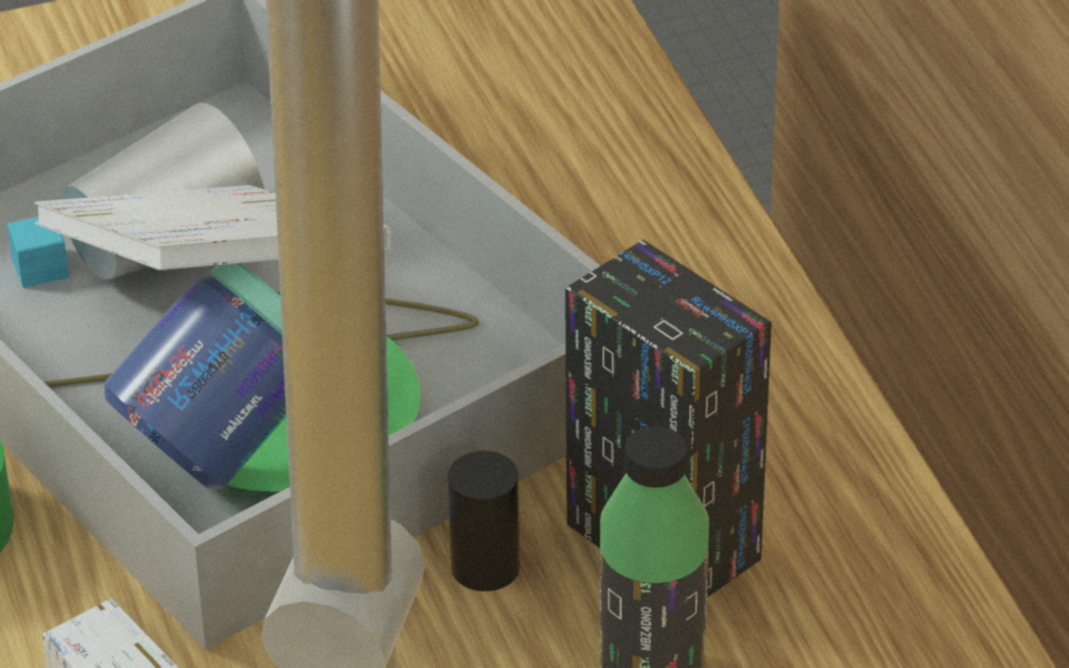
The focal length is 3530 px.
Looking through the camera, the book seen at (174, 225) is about 1.88 metres away.
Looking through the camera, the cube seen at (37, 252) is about 2.04 metres away.
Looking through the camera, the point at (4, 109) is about 2.09 metres away.
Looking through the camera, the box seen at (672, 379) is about 1.76 metres away.
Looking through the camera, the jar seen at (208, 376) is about 1.84 metres away.
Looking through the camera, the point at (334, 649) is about 1.66 metres away.
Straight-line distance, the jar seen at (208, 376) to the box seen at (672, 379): 0.25 metres.
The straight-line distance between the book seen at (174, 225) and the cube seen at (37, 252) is 0.19 metres.
